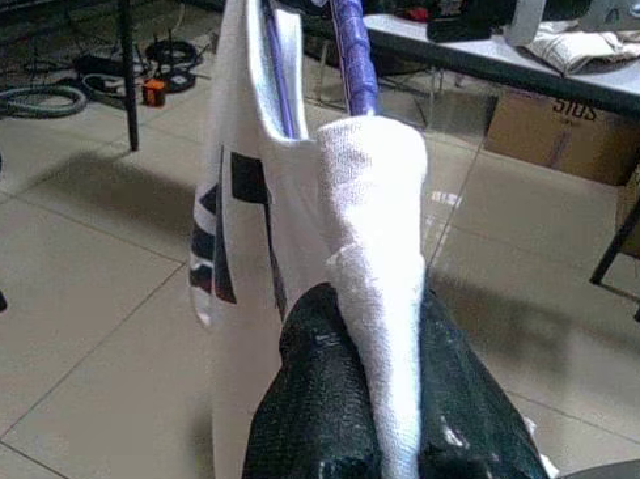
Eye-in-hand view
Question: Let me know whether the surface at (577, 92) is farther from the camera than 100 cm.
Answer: No

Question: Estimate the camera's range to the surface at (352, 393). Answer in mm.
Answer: Close to 62 mm.

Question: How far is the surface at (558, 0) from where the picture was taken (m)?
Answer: 0.240 m from the camera.

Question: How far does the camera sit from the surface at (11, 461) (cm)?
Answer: 85.4 cm, roughly.

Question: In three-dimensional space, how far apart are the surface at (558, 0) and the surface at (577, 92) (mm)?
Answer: approx 373 mm

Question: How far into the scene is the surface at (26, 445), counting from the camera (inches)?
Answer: Close to 34.6 in.

